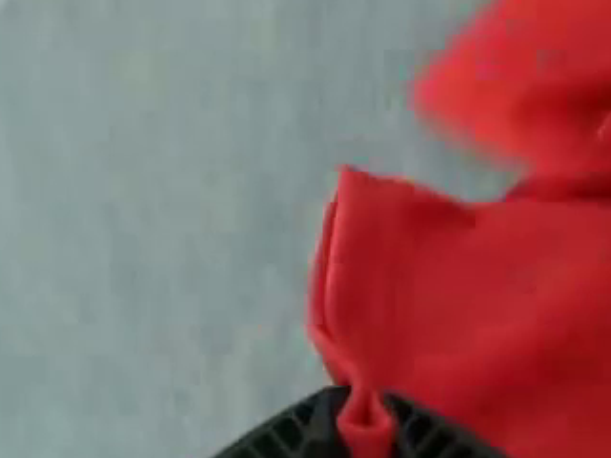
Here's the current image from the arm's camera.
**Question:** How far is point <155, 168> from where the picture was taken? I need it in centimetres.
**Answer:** about 39.9 cm

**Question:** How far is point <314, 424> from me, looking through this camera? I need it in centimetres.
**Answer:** about 12.1 cm

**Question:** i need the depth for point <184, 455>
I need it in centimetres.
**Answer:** about 36.4 cm

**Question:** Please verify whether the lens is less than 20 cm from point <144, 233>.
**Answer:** no

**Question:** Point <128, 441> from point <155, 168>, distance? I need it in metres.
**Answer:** about 0.120 m

